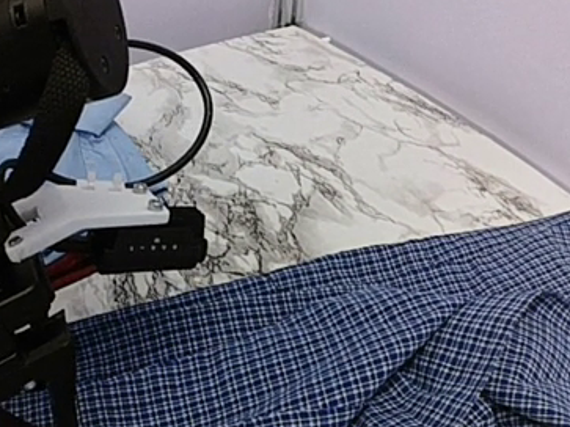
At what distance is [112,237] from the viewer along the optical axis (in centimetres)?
22.8

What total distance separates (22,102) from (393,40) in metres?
0.560

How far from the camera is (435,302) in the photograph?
292 millimetres

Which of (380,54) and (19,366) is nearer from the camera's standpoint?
(19,366)

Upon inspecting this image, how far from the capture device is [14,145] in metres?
0.354

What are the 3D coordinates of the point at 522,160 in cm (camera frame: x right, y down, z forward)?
(23.8, -5.6, 50.9)

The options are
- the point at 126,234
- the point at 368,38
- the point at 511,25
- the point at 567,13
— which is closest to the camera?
the point at 126,234

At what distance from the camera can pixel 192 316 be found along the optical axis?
0.314 meters

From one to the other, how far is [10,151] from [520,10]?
0.477 metres

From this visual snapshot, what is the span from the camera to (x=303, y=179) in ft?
1.474

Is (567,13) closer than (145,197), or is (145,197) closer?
(145,197)

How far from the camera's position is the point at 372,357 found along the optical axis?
0.265m

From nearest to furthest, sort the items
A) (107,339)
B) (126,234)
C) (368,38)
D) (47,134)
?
1. (47,134)
2. (126,234)
3. (107,339)
4. (368,38)

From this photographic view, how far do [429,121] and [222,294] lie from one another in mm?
325

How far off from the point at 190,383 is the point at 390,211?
0.220 metres

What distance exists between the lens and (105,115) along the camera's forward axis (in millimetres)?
384

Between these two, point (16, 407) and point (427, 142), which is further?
point (427, 142)

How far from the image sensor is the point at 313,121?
1.717 ft

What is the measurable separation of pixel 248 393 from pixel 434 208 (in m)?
0.239

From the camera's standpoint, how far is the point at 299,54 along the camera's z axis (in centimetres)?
64.2

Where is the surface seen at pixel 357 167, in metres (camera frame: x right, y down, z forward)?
(0.063, -0.041, 0.470)

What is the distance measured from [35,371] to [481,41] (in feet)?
1.723

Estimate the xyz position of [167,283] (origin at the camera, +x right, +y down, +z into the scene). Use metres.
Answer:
(-0.078, 0.046, 0.352)
